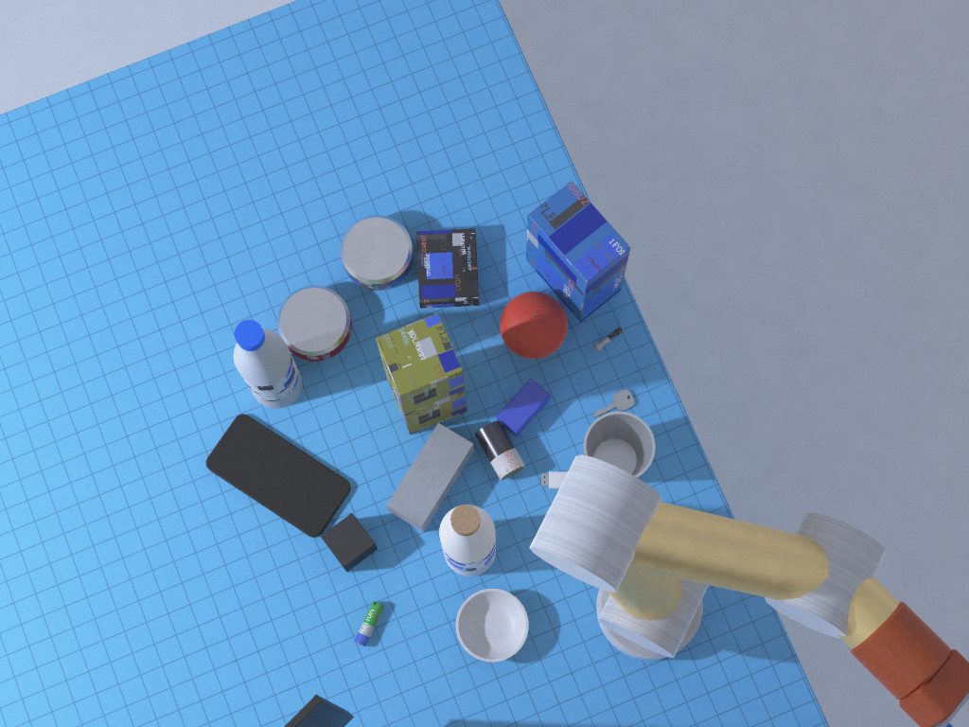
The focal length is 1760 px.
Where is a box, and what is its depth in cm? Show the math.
Pixel: (448, 268)
Opposite edges: (445, 230), (449, 306)
Size in pixels = √((449 − 445)² + (306 − 230)²) = 76 px
Real size ≈ 9.2 cm
Distance from the camera = focal length × real size / size in pixels = 1760 × 9.2 / 76 = 213.1 cm
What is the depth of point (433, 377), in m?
1.853
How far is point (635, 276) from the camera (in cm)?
286.2
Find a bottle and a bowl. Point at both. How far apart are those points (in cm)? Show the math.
Bottle: pixel (266, 365), depth ≈ 190.1 cm
Bowl: pixel (492, 625), depth ≈ 199.0 cm
Offset across the image ≈ 38.2 cm
Depth offset = 199.0 − 190.1 = 8.9 cm
Straight-line distance = √(offset across the image² + depth offset²) = √(38.2² + 8.9²) = 39.2 cm
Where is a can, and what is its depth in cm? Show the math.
Pixel: (314, 323)
Opposite edges: (302, 287), (326, 359)
Size in pixels = √((326 − 302)² + (359 − 287)²) = 76 px
Real size ≈ 9.0 cm
Distance from the camera = focal length × real size / size in pixels = 1760 × 9.0 / 76 = 208.4 cm
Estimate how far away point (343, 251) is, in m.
2.066
